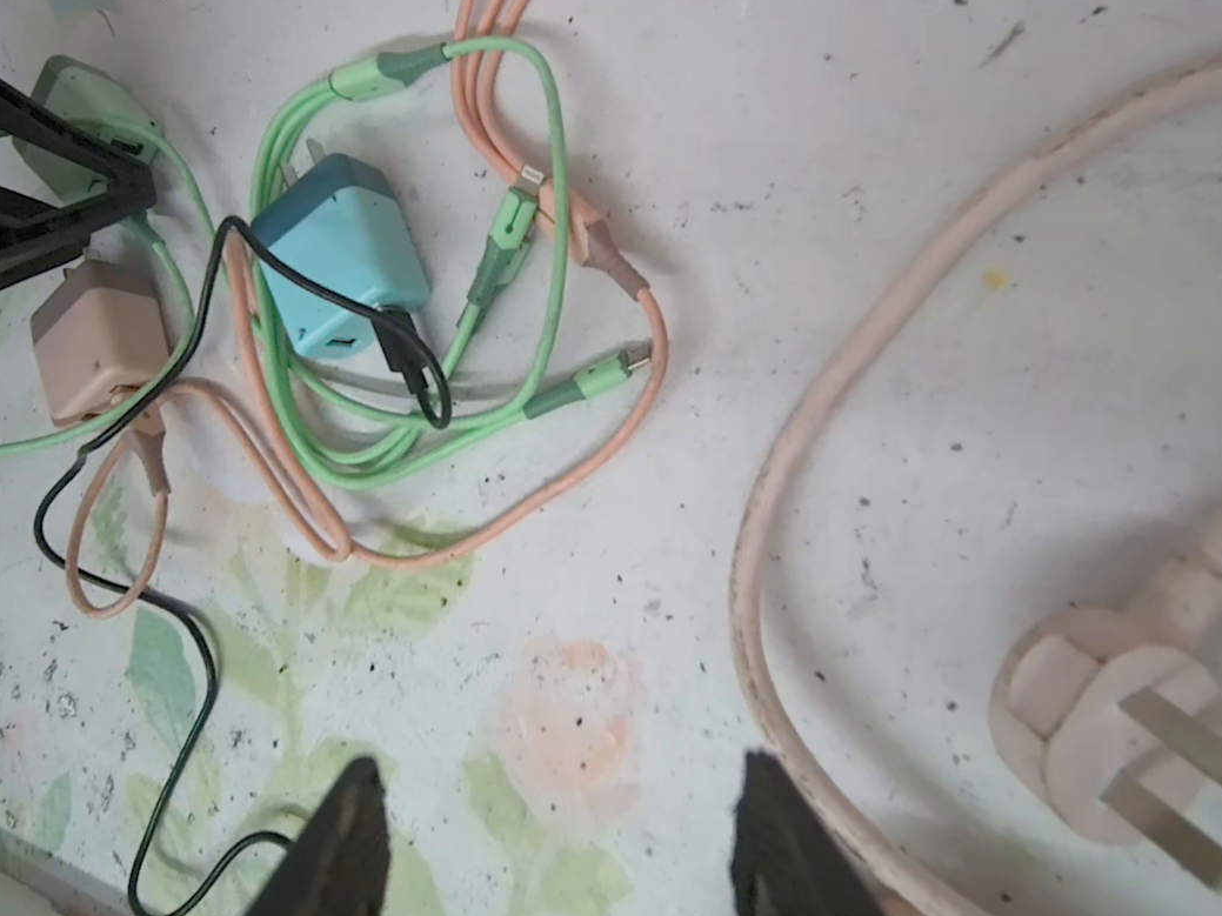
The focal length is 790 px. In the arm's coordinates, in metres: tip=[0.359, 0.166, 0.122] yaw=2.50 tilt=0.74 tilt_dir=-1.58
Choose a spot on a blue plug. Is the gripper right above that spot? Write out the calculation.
Blue plug: at (334, 226)
Going straight down, the gripper lands at: (748, 629)
Offset right in the picture ≈ -0.112 m
Offset up in the picture ≈ 0.097 m
Picture right, in the arm's axes = (cos(yaw), sin(yaw)) = (cos(2.50), sin(2.50)) = (-0.801, 0.598)
Picture up, in the arm's axes = (-sin(yaw), cos(yaw)) = (-0.598, -0.801)
Move = offset right * picture right + offset up * picture up = -0.112 * (-0.801, 0.598) + 0.097 * (-0.598, -0.801) = (0.032, -0.145) m
Goal = tip + move = (0.359, 0.166) + (0.032, -0.145) = (0.391, 0.021) m
Length of the move = sqrt(0.032^2 + (-0.145)^2) = 0.148 m
Lined up (within 0.02 m)? 0.148 >= 0.02, so no
